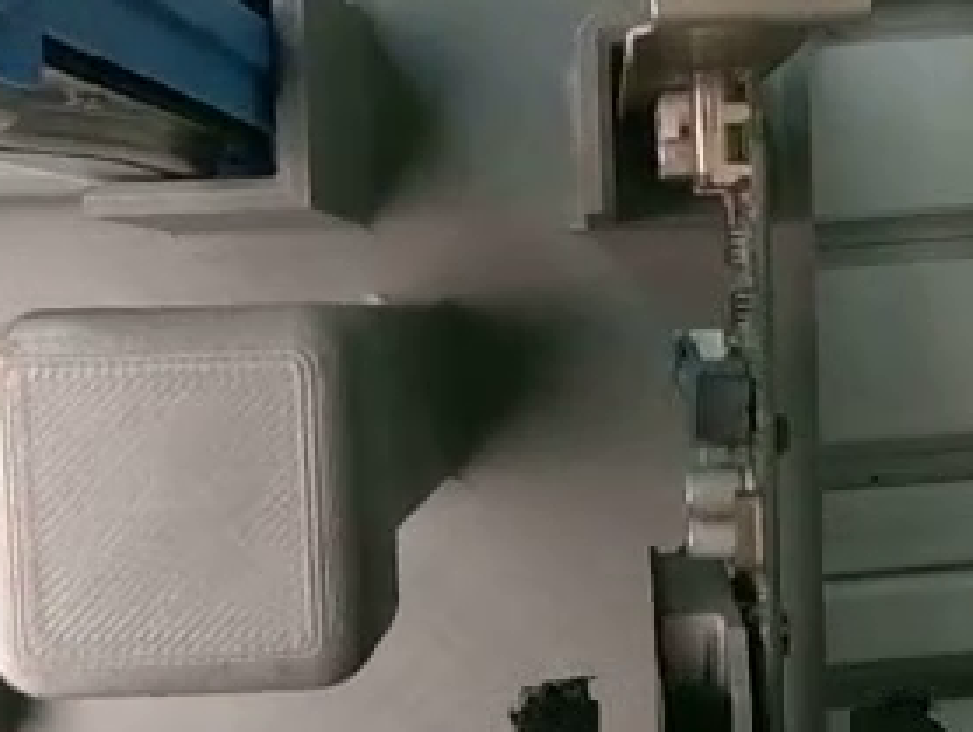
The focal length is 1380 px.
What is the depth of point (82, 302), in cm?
23.8
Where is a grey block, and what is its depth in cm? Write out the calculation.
Pixel: (201, 478)
Edges: (214, 308), (226, 690)
Size in the image = sqrt((226 - 214)^2 + (690 - 308)^2) = 382 px
True size: about 2.8 cm
Distance = focal length * true size / size in the image = 1380 * 2.8 / 382 = 10.1 cm
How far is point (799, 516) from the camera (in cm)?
24.2
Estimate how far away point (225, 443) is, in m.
0.100
